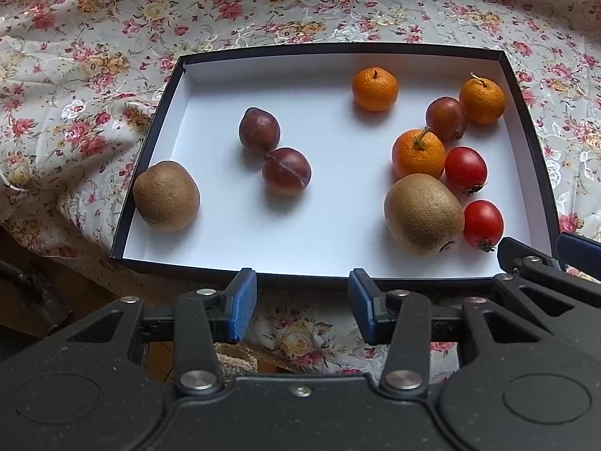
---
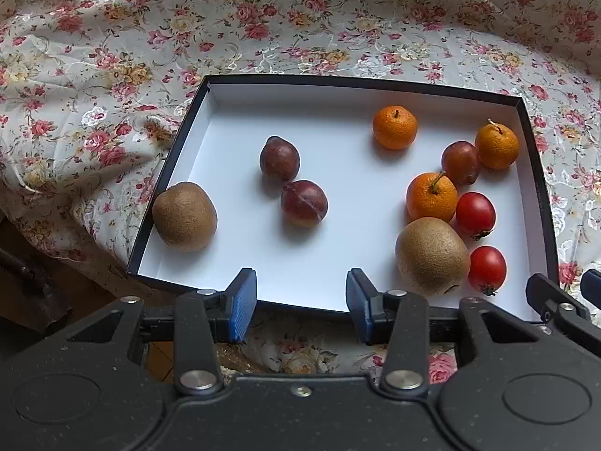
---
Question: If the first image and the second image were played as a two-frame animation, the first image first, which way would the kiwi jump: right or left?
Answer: Left.

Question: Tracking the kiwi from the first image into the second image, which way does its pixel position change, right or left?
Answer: Left.

